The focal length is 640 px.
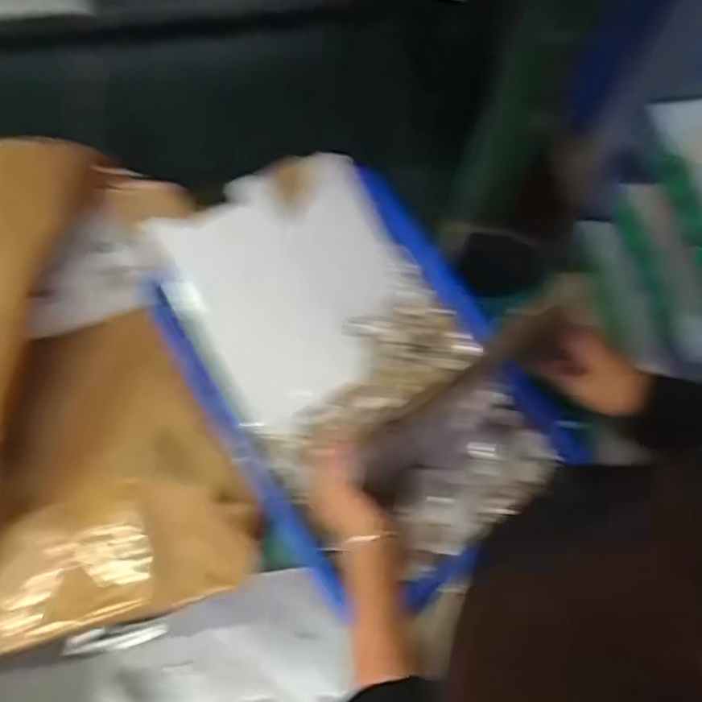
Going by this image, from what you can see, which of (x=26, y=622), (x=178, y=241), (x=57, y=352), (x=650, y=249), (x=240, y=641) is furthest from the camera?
(x=240, y=641)

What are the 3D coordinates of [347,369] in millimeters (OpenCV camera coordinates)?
(-4, 21, 719)

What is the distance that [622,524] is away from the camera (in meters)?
0.385

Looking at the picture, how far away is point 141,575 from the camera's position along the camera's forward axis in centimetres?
56.3

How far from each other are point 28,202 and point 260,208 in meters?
0.242

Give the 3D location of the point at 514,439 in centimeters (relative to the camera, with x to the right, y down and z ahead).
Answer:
(17.6, 9.5, 69.2)

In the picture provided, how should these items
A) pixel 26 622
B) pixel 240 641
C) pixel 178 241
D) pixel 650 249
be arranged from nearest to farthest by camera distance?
pixel 26 622, pixel 650 249, pixel 178 241, pixel 240 641

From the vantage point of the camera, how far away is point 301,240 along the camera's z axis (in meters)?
0.731

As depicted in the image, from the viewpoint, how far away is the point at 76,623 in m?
0.547

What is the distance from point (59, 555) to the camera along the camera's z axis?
568mm

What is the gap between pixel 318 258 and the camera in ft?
2.408

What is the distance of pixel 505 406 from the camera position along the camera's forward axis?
0.707m

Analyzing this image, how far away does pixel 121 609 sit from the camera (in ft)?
1.834

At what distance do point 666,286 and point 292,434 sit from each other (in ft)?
1.362

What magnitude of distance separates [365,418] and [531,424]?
183 millimetres

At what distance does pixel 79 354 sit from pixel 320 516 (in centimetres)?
38.1

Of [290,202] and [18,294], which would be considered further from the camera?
[290,202]

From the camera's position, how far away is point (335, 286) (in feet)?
2.415

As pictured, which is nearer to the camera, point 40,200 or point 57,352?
point 40,200

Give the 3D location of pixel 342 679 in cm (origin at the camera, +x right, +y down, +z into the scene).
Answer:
(-1.5, 58.8, 115.1)

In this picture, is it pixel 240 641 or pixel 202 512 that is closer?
pixel 202 512

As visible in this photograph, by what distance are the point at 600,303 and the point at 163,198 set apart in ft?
1.702

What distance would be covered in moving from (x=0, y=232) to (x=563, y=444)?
0.587 metres
